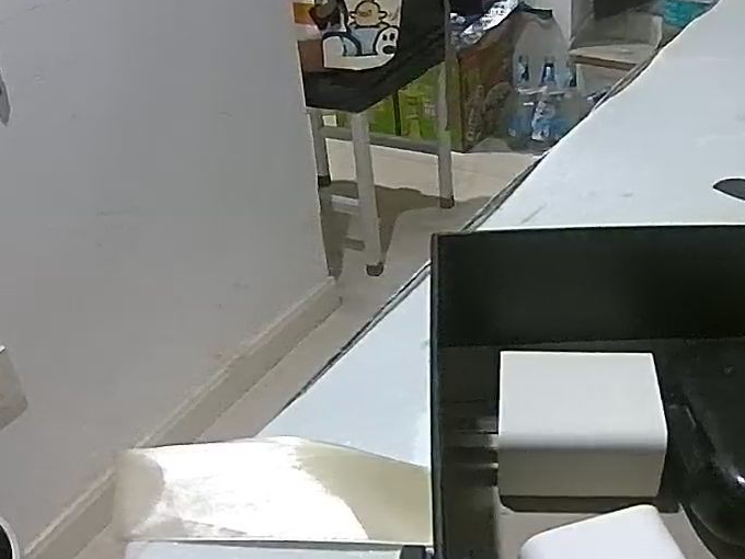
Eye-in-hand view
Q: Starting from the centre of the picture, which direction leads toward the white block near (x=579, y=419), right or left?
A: Right.
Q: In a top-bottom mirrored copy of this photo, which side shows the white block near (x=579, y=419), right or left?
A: Right.
